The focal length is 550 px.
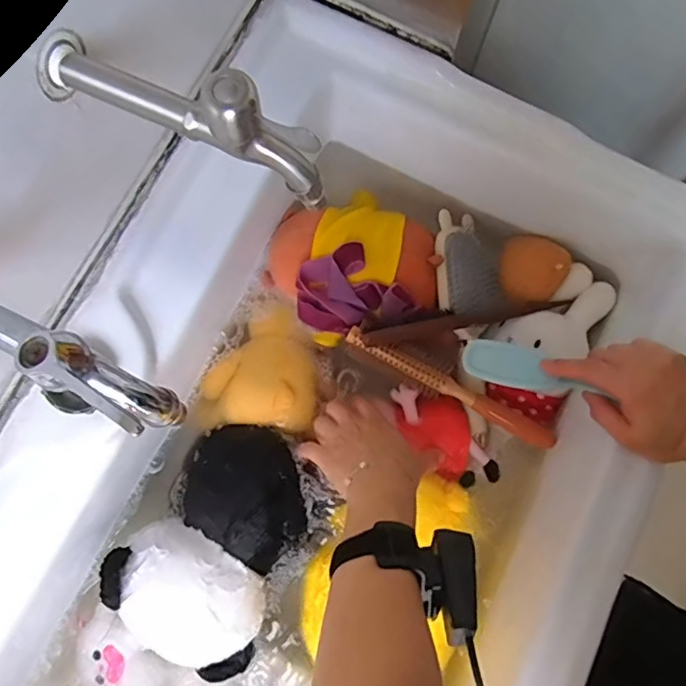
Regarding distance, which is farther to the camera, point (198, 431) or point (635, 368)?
point (198, 431)

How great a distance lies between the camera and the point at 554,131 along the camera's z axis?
1.695 ft

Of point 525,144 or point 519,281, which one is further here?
point 519,281

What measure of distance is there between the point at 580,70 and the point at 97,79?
0.672 meters

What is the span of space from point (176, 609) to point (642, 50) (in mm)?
818

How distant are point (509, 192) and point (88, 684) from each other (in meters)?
0.616

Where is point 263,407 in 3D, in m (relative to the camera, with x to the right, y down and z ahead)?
(-0.080, 0.065, 0.553)

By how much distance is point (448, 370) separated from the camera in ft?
1.778

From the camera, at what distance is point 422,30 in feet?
1.671

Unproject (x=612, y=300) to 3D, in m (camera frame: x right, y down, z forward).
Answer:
(0.284, -0.045, 0.579)

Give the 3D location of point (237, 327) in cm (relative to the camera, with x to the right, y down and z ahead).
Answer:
(-10.9, -1.6, 57.0)

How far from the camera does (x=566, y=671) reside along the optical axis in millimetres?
426

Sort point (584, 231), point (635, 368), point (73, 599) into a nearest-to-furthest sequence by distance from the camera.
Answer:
point (635, 368) → point (73, 599) → point (584, 231)

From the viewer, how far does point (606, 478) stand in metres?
0.457

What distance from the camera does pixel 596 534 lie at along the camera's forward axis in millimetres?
451

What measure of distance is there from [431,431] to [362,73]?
1.159 feet

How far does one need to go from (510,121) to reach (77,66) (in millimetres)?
370

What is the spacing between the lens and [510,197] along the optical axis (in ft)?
1.858

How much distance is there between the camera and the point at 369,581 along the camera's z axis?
13.01 inches

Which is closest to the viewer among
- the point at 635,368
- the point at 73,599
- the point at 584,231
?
the point at 635,368

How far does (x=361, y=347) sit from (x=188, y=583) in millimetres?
258

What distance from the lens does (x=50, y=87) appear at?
1.063 feet
